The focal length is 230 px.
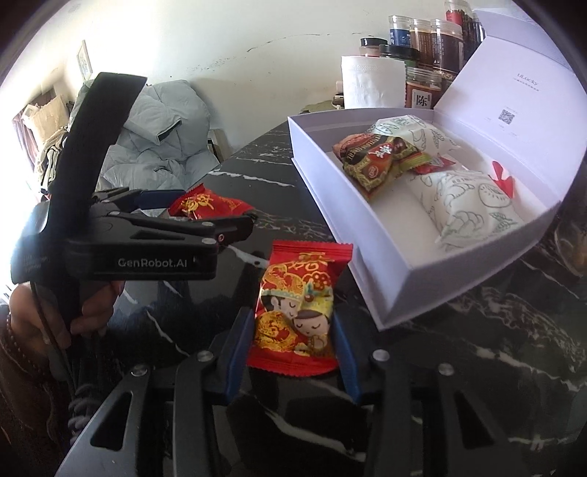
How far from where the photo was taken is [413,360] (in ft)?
0.340

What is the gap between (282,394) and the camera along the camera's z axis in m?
0.104

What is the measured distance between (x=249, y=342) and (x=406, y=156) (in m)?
0.188

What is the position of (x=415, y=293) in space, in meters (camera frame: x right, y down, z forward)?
(0.059, 0.019, 0.094)

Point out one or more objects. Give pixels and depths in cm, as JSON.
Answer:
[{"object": "brown-green packet", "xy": [378, 157], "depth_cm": 16.5}, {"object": "open white box", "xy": [371, 235], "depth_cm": 10.6}, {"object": "cartoon couple", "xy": [297, 312], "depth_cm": 11.1}]

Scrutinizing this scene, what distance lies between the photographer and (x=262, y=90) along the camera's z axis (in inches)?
21.38

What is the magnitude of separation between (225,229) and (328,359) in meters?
0.100

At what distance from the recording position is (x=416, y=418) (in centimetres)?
8.1

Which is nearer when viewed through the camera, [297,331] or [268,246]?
[297,331]

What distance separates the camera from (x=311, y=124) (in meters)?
0.229

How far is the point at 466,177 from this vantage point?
121mm

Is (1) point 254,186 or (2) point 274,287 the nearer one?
(2) point 274,287

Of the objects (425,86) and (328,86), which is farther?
(328,86)

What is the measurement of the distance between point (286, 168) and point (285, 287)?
17.9cm

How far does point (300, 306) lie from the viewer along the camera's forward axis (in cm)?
11.2

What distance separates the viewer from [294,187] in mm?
224

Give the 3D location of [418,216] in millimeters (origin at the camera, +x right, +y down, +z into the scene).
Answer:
(108, -32, 169)

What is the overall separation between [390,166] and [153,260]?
0.615 feet
